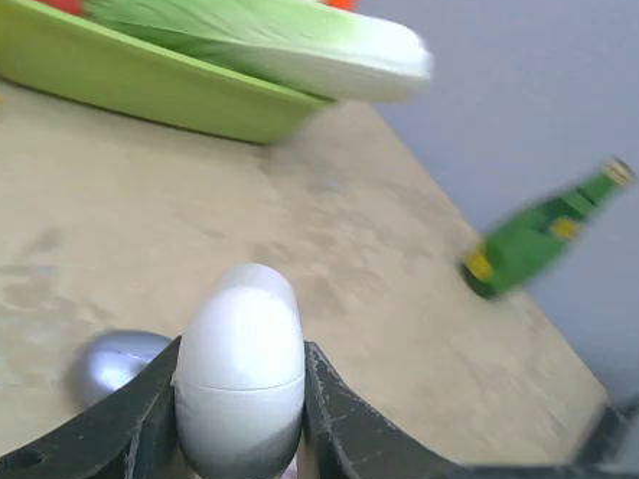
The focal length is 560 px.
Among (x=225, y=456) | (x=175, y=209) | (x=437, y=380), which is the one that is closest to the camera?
(x=225, y=456)

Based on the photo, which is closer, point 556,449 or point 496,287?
point 556,449

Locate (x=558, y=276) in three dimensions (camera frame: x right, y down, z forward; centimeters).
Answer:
(29.9, 4.7, 72.6)

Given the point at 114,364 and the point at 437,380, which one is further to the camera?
the point at 437,380

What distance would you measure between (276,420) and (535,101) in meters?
0.703

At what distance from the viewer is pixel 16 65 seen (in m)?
0.380

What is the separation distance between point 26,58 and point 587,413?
621mm

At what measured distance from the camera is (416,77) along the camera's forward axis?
1.638 ft

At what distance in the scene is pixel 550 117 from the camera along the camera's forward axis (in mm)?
706

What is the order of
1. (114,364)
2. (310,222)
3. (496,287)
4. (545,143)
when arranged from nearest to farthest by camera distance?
(114,364)
(310,222)
(496,287)
(545,143)

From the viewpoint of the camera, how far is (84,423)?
0.082 metres

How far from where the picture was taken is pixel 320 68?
46.8cm

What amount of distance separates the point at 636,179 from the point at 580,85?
0.413ft

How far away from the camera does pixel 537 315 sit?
2.252ft

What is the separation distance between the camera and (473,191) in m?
0.773

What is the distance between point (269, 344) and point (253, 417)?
1.3cm

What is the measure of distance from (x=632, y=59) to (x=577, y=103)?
0.068m

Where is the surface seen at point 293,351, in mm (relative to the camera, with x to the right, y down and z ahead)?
(-5, 21, 105)

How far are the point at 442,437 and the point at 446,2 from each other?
571 millimetres

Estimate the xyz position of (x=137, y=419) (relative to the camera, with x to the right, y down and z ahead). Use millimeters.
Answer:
(-28, 28, 83)

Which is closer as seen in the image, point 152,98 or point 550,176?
point 152,98

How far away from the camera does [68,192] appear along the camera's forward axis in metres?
0.367

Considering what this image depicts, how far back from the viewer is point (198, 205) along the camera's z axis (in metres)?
0.439
